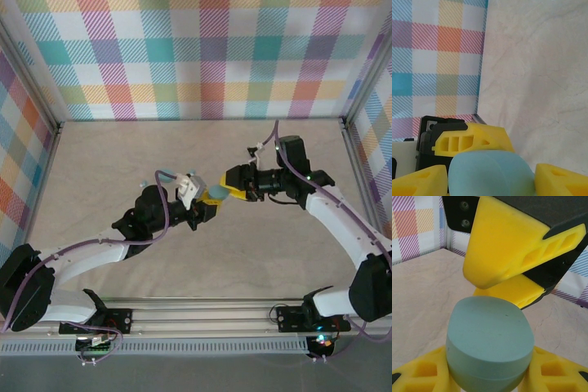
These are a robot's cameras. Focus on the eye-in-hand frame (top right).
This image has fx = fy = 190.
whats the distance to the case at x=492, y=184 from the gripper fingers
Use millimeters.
6
